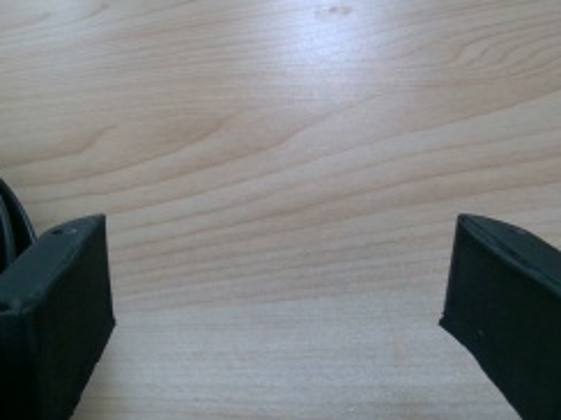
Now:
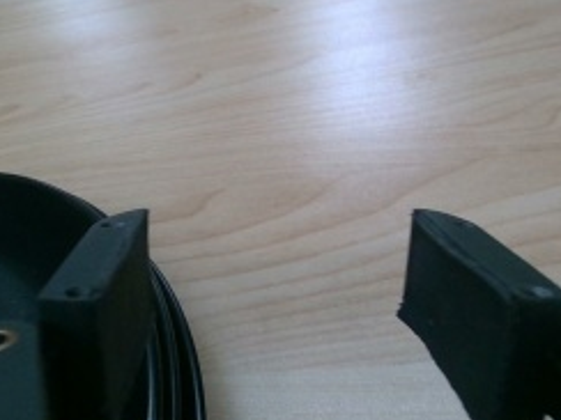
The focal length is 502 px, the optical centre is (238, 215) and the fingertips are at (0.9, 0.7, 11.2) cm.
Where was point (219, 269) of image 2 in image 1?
[101, 208]
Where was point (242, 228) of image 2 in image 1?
[130, 165]
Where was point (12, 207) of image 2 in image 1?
out of view
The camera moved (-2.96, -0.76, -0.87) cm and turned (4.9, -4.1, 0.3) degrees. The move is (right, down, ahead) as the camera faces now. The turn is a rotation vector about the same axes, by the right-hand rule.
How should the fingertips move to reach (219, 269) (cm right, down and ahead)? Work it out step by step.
Match in image 1: (101, 208)
Lens distortion: small
With the camera's turn undone = (101, 208) rotated by (-4.9, 4.1, -0.3) degrees = (139, 251)
Shift in x = 139 − 219 = -80 px
Pixels from centre = 139 − 238 = -99 px
Depth = (focal length × move right − pixels from centre × move ahead) ÷ shift = (502 × (-2.96) − (-99) × (-0.87)) ÷ (-80) = (-1485.92 − 86.13) ÷ (-80) = -1572.05 ÷ (-80) = 19.7 cm
Right of the camera = (x − centre x) × depth ÷ focal length = (219 − 238) × 19.7 ÷ 502 = -0.7 cm
Down from the camera = (y − centre y) × depth ÷ focal length = (269 − 215) × 19.7 ÷ 502 = 2.1 cm
Offset = (right, down, depth) − fingertips = (-0.7, 2.1, 19.7) − (0.9, 0.7, 11.2) = (-1.6, 1.4, 8.5) cm
Would the fingertips close on that exact spot? no
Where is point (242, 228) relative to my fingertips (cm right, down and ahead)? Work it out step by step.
Match in image 1: (130, 165)
Lens distortion: small
With the camera's turn undone = (130, 165) rotated by (-4.9, 4.1, -0.3) degrees = (167, 209)
Shift in x = 167 − 242 = -75 px
Pixels from centre = 167 − 238 = -71 px
Depth = (focal length × move right − pixels from centre × move ahead) ÷ shift = (502 × (-2.96) − (-71) × (-0.87)) ÷ (-75) = (-1485.92 − 61.77) ÷ (-75) = -1547.69 ÷ (-75) = 20.6 cm
Right of the camera = (x − centre x) × depth ÷ focal length = (242 − 238) × 20.6 ÷ 502 = 0.2 cm
Down from the camera = (y − centre y) × depth ÷ focal length = (228 − 215) × 20.6 ÷ 502 = 0.5 cm
Offset = (right, down, depth) − fingertips = (0.2, 0.5, 20.6) − (0.9, 0.7, 11.2) = (-0.7, -0.2, 9.4) cm
Would the fingertips close on that exact spot? no
